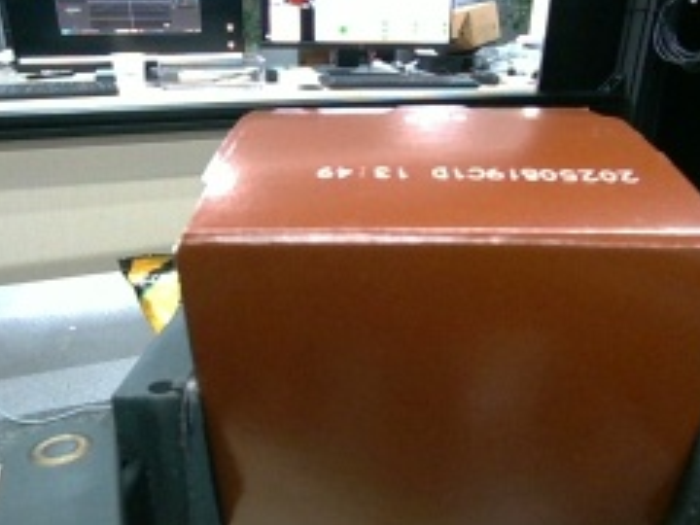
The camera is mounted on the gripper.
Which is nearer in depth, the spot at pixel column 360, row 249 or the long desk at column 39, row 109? The spot at pixel column 360, row 249.
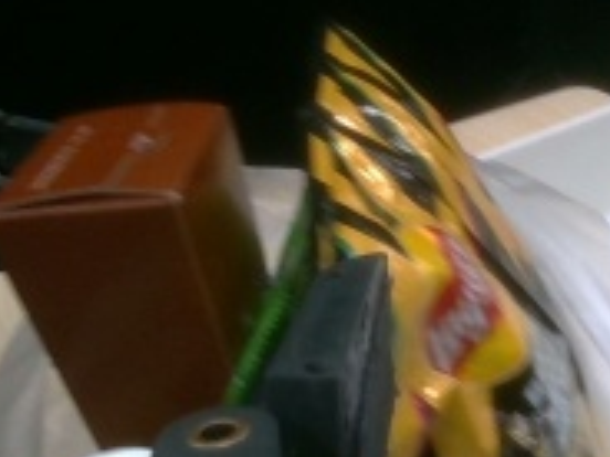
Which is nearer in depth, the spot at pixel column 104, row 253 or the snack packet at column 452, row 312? The snack packet at column 452, row 312.
